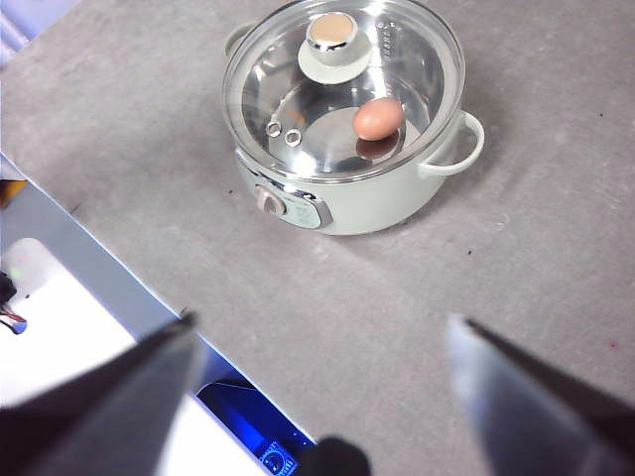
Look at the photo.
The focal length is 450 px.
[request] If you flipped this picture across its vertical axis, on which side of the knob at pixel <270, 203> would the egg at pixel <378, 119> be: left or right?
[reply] left
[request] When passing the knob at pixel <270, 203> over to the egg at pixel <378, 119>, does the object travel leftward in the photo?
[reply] no
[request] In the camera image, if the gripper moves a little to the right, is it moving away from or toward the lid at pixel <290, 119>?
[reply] away from
